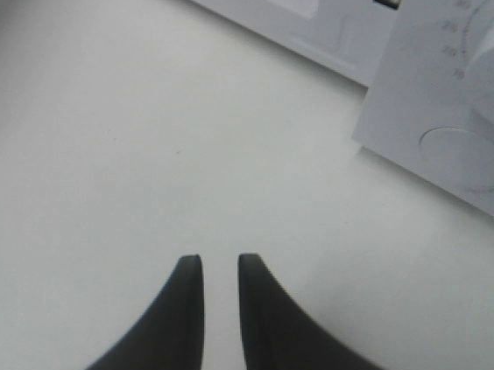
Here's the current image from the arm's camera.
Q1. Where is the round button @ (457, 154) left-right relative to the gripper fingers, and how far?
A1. Just about 4.0 in right.

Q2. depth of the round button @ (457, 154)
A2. That's 7.2 in.

